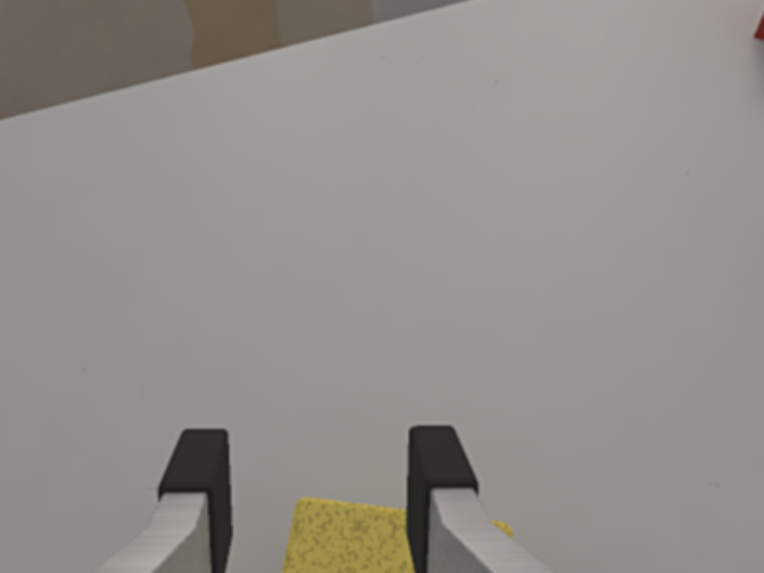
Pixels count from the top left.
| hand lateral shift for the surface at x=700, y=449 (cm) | 14.2 to the right |
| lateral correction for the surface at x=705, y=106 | right |
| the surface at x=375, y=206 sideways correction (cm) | 3.0 to the right |
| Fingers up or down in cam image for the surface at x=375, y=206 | up |
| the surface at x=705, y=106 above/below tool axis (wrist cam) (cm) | 6.9 up |
